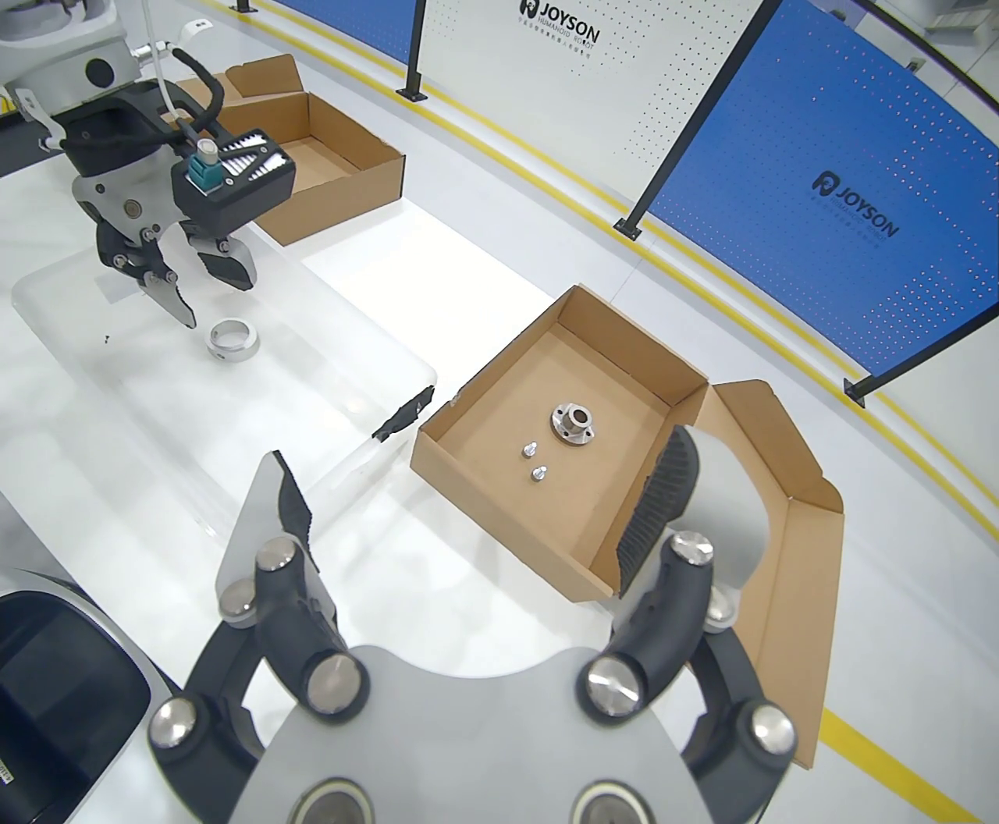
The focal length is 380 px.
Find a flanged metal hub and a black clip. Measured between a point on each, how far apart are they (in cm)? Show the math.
Flanged metal hub: pixel (574, 422), depth ~ 43.3 cm
Black clip: pixel (401, 413), depth ~ 29.5 cm
Offset in the image plane ~ 16.7 cm
Depth offset = 43.3 - 29.5 = 13.8 cm
Total distance = sqrt(offset in the image plane**2 + depth offset**2) = sqrt(16.7**2 + 13.8**2) = 21.7 cm
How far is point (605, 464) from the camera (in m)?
0.438
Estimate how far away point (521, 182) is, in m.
1.805
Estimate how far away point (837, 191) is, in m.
1.345
